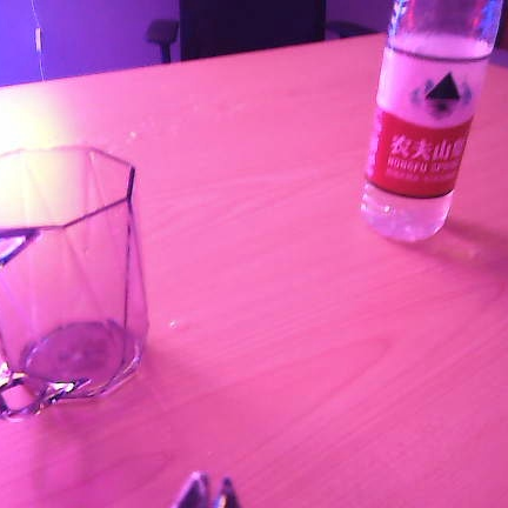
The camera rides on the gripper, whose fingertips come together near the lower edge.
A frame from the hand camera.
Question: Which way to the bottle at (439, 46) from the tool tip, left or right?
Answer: Right

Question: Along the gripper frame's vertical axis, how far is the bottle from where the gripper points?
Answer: 50 millimeters up

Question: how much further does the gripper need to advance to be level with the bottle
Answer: Roughly 263 millimeters

